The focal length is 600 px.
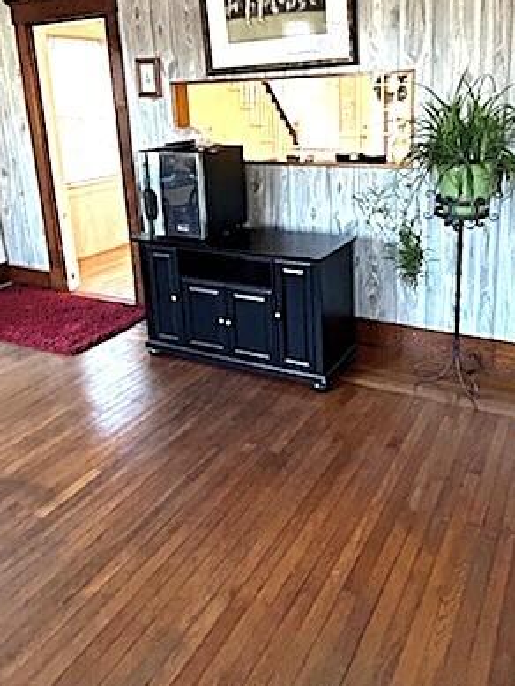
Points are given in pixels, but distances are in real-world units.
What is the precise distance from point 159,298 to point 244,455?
1293 millimetres

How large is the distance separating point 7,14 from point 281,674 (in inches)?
184

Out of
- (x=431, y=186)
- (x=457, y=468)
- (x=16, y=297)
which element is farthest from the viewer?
(x=16, y=297)

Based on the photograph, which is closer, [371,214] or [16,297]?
[371,214]

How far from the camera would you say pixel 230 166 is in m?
3.53

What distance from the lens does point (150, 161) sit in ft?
11.6

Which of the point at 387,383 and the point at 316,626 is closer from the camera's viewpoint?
the point at 316,626

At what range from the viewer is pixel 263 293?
3.27 m

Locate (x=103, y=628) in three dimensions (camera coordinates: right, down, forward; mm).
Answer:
(-455, 837, 2033)

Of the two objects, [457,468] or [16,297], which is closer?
[457,468]

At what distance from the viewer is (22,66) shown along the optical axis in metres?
4.44

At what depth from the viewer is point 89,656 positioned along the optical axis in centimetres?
195

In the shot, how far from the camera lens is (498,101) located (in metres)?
2.81

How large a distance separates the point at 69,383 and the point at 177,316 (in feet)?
2.30

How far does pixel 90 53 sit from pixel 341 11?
3.52m

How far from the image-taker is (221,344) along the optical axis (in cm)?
355

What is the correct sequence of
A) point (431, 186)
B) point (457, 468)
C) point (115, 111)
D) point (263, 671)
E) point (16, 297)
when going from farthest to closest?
point (16, 297)
point (115, 111)
point (431, 186)
point (457, 468)
point (263, 671)

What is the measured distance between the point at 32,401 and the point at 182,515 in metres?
1.36

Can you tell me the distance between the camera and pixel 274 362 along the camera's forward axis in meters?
3.38

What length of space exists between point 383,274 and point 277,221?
77 centimetres

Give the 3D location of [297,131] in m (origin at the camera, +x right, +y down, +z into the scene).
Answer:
(0.38, -2.02, 5.36)

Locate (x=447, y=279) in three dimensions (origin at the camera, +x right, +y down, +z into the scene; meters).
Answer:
(1.09, -0.38, 3.31)

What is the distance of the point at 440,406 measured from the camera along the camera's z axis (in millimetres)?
3028
